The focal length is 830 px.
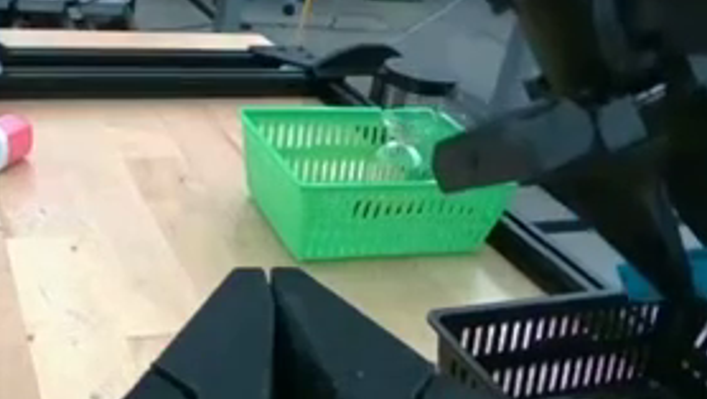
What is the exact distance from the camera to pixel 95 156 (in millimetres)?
556

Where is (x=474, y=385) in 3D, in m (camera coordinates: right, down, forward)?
(0.046, 0.075, 0.354)

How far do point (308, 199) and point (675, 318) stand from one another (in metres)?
0.188

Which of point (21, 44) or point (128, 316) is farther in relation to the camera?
point (21, 44)

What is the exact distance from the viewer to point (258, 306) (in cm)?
9.2

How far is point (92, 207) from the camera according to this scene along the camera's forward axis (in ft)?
1.624

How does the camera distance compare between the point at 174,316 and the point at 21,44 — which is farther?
the point at 21,44

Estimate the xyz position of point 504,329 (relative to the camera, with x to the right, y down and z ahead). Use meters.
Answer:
(0.064, 0.058, 0.392)

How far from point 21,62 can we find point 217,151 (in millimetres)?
203

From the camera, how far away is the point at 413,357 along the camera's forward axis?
81mm

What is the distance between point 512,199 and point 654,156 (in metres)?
0.219

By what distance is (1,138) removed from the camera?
498 millimetres

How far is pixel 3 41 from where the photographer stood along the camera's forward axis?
69.0 centimetres

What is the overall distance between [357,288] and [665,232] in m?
0.175

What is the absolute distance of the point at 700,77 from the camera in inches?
13.99

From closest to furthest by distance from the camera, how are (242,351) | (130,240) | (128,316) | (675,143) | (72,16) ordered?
1. (242,351)
2. (675,143)
3. (128,316)
4. (130,240)
5. (72,16)

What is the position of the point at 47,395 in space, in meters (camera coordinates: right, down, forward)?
(-0.133, 0.086, 0.344)

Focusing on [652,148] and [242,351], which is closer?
[242,351]

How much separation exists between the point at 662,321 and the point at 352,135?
0.231 metres

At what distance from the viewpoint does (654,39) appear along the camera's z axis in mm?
338

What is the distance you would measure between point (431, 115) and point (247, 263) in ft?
0.541

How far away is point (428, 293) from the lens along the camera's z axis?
19.32 inches

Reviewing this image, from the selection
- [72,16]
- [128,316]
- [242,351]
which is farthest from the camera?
[72,16]
